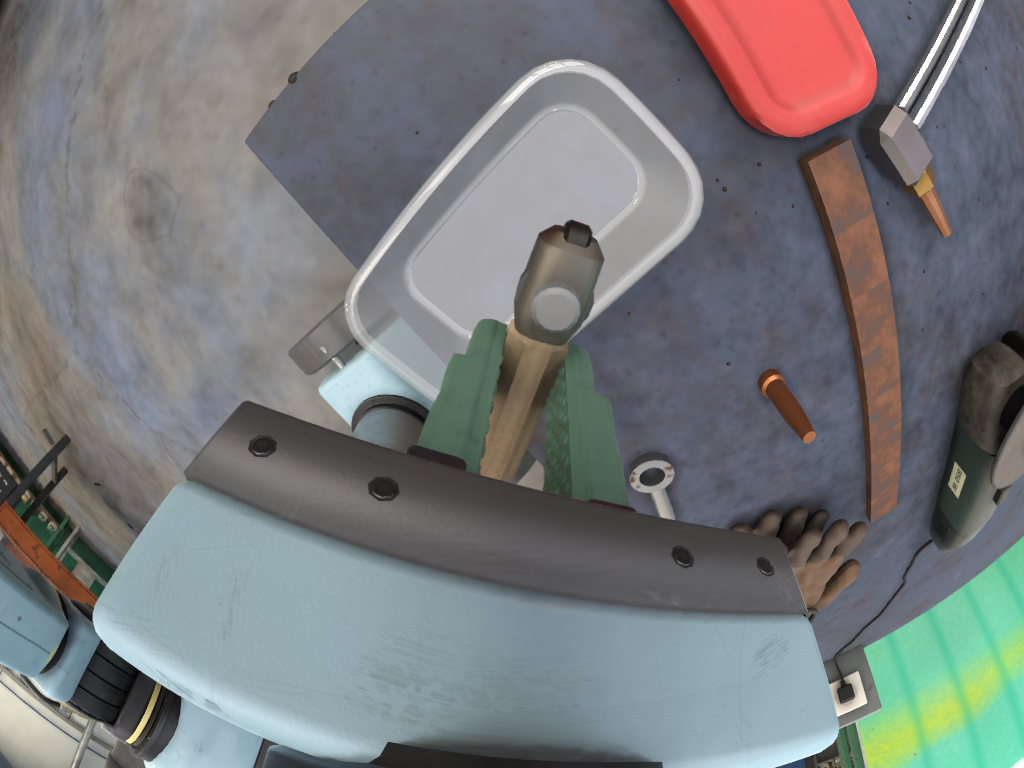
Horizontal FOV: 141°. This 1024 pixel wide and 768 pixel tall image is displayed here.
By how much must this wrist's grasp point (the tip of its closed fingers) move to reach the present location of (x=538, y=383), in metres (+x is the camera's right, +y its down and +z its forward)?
(0.003, 0.010, -0.017)

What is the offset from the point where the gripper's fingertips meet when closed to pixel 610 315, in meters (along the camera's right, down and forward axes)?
(0.052, -0.029, 0.084)

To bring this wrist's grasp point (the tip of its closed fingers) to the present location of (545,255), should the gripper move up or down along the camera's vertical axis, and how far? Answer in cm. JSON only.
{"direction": "up", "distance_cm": 2.6}

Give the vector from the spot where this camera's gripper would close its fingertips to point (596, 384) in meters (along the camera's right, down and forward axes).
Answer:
(0.048, 0.011, 0.110)

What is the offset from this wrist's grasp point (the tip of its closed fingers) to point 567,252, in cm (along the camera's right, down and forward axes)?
(1.0, -2.6, -4.0)

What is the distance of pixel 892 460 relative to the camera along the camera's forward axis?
26.4cm

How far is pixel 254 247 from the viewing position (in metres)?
0.983

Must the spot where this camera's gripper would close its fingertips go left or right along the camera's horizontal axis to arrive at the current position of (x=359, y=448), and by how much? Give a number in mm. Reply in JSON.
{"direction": "left", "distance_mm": 30}

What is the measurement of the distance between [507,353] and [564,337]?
20 millimetres

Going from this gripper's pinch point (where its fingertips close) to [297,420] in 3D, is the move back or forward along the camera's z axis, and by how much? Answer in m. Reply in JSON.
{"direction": "back", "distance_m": 0.089}

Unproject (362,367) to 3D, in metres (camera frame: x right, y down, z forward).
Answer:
(-0.272, -0.030, 0.726)

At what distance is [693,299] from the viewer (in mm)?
225

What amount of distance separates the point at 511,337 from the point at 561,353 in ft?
0.055

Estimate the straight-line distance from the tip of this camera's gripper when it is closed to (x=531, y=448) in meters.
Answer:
0.154

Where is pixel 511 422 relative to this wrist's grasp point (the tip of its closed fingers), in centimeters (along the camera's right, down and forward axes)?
(-0.6, 2.4, -0.7)

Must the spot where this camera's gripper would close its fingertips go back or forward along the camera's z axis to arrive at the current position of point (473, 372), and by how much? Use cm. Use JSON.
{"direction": "back", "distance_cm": 4.0}

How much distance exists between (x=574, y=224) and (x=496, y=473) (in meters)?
0.096

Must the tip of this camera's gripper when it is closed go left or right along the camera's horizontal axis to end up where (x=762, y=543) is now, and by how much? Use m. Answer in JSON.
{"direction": "right", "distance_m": 0.045}

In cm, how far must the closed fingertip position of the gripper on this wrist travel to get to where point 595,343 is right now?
10.5

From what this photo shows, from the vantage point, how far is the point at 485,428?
0.097 metres
